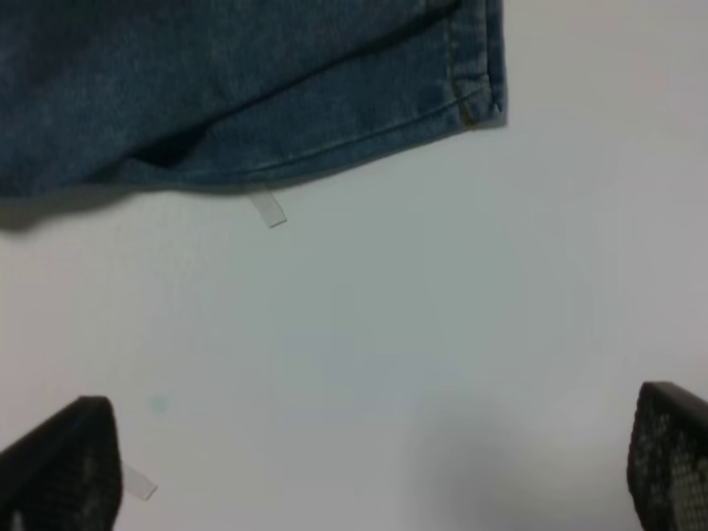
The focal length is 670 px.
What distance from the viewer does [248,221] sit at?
0.307 metres

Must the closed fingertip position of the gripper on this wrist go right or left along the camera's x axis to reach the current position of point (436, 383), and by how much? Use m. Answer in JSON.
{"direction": "right", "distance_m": 0.035}

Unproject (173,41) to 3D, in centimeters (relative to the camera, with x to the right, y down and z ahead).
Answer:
(-7.6, -9.4, 28.1)

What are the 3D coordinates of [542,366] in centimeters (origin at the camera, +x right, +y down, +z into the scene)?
(8.9, 4.7, 32.5)

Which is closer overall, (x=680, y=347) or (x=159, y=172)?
(x=159, y=172)

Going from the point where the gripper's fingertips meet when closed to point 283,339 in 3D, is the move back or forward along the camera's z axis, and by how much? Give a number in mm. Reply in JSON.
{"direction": "forward", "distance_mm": 193}

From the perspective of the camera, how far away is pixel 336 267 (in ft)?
1.025

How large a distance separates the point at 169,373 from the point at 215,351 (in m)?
0.023

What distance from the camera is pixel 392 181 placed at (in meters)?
0.311

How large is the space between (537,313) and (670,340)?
0.068 m

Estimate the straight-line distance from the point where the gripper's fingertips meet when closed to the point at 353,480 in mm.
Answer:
214

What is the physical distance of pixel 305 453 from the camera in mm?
319

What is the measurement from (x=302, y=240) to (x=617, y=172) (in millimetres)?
152

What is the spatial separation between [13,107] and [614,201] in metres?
0.264

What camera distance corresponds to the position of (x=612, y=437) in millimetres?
111

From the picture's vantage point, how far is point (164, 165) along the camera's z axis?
0.955ft

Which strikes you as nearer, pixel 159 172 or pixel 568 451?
pixel 159 172

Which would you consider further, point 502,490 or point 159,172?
point 502,490

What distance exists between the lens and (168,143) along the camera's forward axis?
28.8 centimetres

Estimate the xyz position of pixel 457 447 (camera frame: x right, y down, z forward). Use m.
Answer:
(0.048, 0.086, 0.325)

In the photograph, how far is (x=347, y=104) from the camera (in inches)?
11.84

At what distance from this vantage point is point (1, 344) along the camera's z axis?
302mm

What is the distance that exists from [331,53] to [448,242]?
10.0 centimetres

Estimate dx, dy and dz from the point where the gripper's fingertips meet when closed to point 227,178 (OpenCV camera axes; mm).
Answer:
(-59, -69, 174)

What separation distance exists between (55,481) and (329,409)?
0.764 feet
